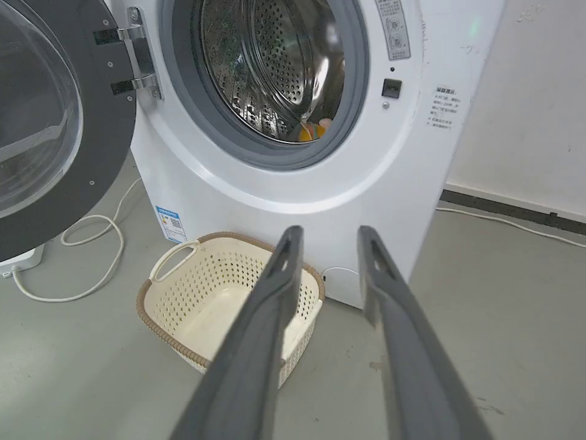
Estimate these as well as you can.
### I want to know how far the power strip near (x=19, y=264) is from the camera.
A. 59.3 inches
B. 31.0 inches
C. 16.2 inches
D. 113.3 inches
B

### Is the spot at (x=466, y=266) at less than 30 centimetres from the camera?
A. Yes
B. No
B

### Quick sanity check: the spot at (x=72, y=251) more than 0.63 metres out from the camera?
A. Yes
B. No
A

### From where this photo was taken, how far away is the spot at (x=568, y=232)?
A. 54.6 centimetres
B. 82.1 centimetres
B

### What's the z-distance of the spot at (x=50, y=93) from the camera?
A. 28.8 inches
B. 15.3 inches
B

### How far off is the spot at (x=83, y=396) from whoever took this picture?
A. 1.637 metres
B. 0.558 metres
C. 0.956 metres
B

